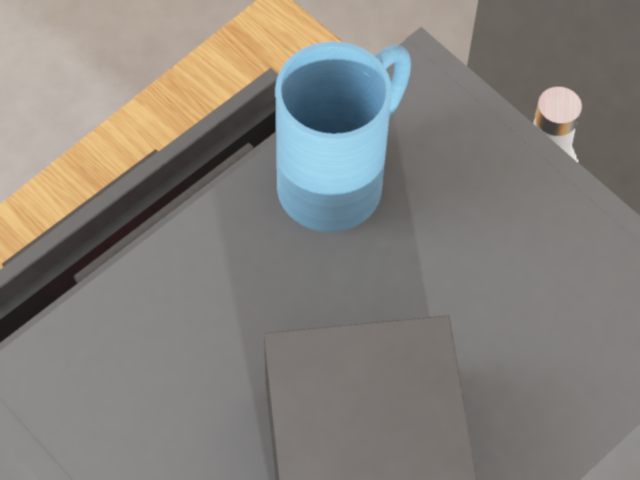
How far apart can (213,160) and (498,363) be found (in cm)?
36.6

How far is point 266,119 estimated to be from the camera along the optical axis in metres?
1.24

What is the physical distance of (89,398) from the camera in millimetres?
921

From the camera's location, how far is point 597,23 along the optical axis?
1733mm

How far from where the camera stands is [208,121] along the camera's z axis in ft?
3.95

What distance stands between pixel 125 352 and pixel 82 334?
0.03 meters

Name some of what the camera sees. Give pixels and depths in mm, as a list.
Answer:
- mug (335, 103): 963 mm

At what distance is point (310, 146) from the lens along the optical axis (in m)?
0.89

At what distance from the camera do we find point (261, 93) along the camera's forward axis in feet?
4.01

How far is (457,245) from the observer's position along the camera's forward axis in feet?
3.19

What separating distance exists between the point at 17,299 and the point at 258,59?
0.36 metres

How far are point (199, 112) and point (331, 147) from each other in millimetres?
506

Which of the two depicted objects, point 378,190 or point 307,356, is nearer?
point 307,356

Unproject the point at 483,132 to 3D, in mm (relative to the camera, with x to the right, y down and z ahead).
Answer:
(103, -68, 1012)

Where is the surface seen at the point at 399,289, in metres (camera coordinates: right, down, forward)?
(0.048, 0.030, 0.958)

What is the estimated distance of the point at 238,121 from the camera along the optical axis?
1226 millimetres

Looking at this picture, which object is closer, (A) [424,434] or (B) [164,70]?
(A) [424,434]
